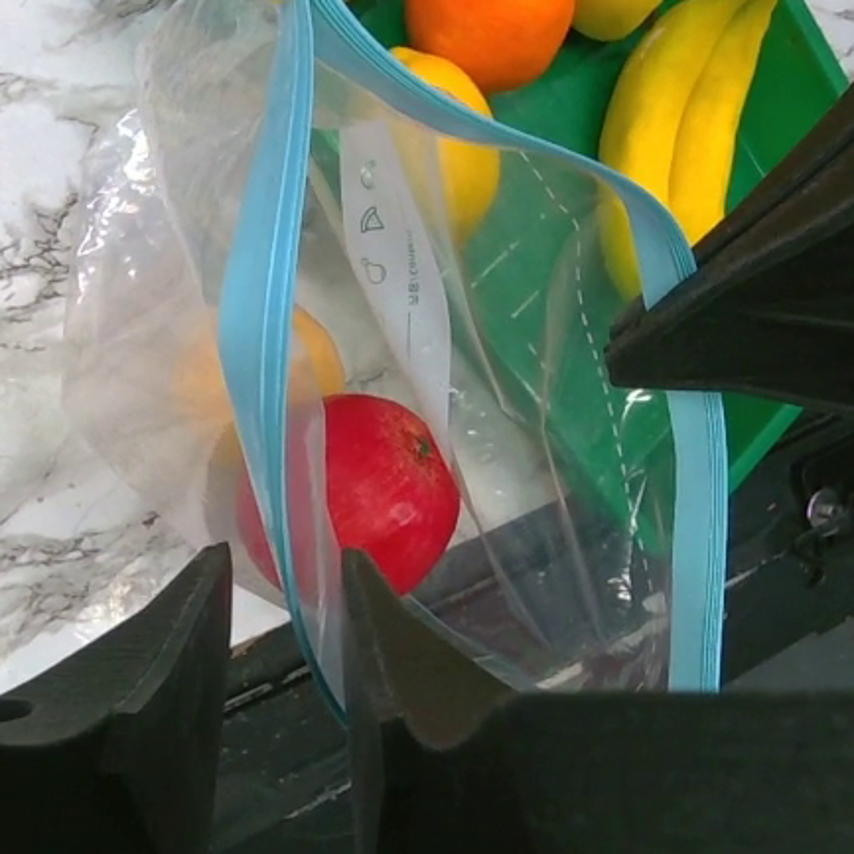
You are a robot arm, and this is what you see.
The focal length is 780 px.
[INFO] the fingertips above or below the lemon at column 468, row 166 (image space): below
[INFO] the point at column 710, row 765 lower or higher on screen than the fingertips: lower
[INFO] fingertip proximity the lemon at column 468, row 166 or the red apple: red apple
